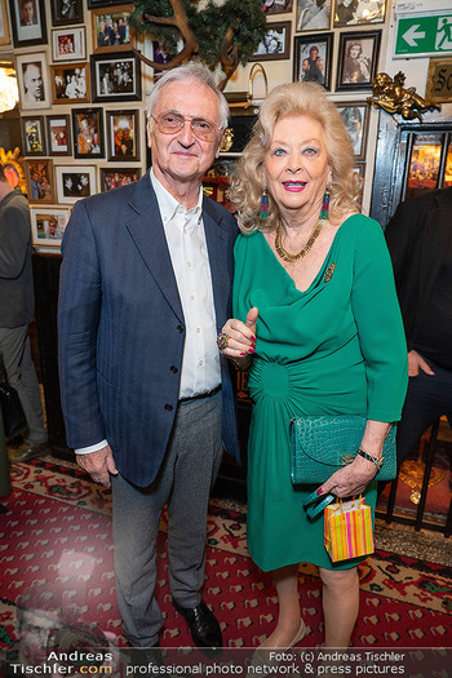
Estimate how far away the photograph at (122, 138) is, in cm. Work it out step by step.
Edge pixels: (122, 110), (123, 161)
Actual size ~ 23.5 cm
Size in pixels = sqrt((123 - 122)**2 + (161 - 110)**2) = 51 px
Focal length ~ 450 px
Distance from the camera = focal length * actual size / size in pixels = 450 * 23.5 / 51 = 207.4 cm
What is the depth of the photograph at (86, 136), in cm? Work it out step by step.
Edge pixels: (87, 108), (89, 159)
Actual size ~ 23.6 cm
Size in pixels = sqrt((89 - 87)**2 + (159 - 108)**2) = 51 px
Distance from the camera = focal length * actual size / size in pixels = 450 * 23.6 / 51 = 208.2 cm
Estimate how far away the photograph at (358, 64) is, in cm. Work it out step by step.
Edge pixels: (359, 31), (355, 91)
Actual size ~ 22.8 cm
Size in pixels = sqrt((359 - 355)**2 + (91 - 31)**2) = 60 px
Distance from the camera = focal length * actual size / size in pixels = 450 * 22.8 / 60 = 171.0 cm
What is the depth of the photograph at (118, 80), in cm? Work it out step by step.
Edge pixels: (90, 77), (141, 77)
Actual size ~ 22.6 cm
Size in pixels = 141 - 90 = 51 px
Distance from the camera = focal length * actual size / size in pixels = 450 * 22.6 / 51 = 199.4 cm
